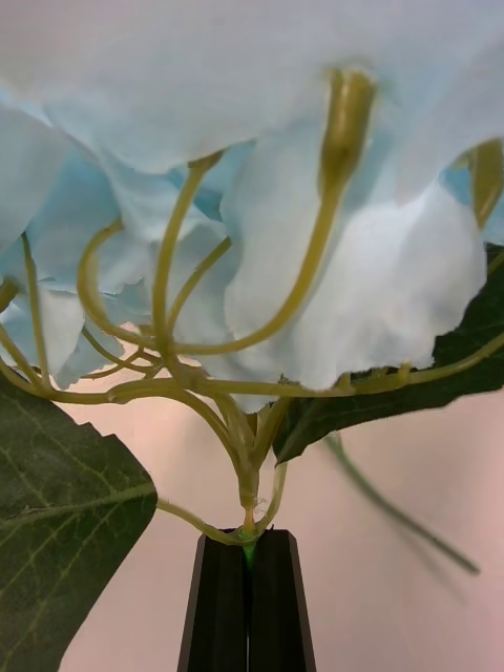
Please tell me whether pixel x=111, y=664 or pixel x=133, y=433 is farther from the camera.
Pixel x=133, y=433 is further away.
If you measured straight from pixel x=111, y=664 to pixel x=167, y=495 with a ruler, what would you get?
I get 3.2 inches.
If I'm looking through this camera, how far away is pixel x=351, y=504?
The camera is 10.4 inches from pixel x=351, y=504.
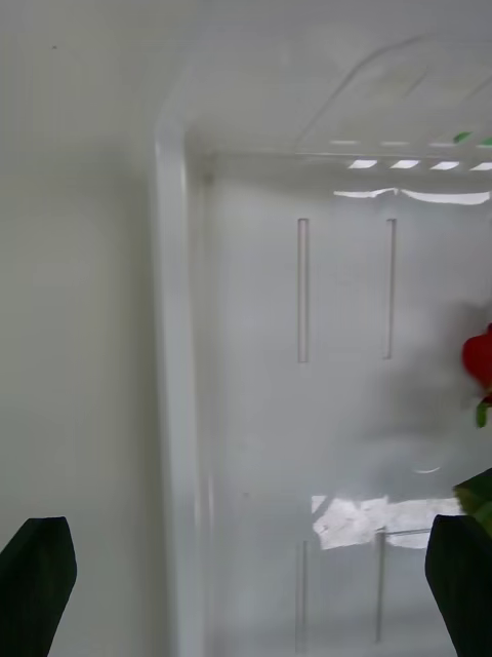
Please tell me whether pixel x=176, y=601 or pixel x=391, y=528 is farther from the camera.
Pixel x=391, y=528 is further away.
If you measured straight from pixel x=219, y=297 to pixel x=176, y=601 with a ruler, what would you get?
I get 5.8 inches.
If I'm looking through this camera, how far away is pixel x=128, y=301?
The camera is 8.1 inches from pixel x=128, y=301.
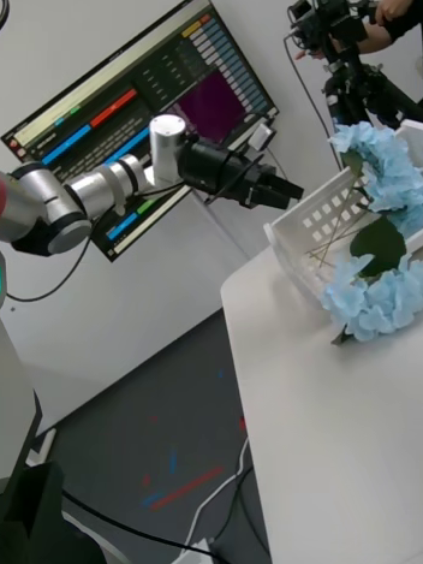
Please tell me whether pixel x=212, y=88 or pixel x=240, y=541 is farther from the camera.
Pixel x=212, y=88 is further away.
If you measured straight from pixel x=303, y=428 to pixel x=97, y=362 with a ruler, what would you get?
I get 98.0 inches.
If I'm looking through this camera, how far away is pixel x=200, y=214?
The camera is 104.7 inches from pixel x=200, y=214.
